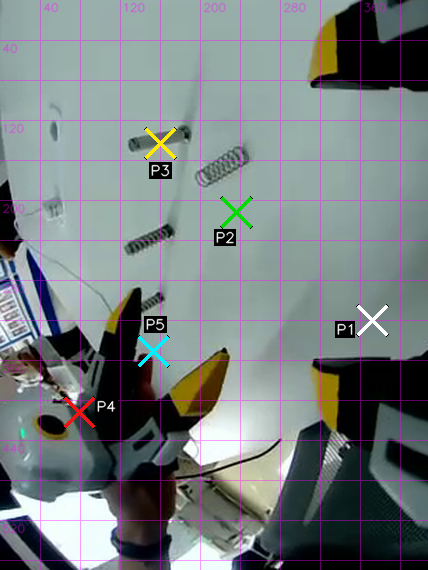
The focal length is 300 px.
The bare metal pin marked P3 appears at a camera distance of 8.6 inches.
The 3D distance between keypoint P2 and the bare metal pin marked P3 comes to 3.4 inches.
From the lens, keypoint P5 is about 20.9 inches away.
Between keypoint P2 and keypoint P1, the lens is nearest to keypoint P1.
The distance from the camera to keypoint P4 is 8.7 inches.
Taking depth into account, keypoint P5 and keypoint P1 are 16.2 inches apart.
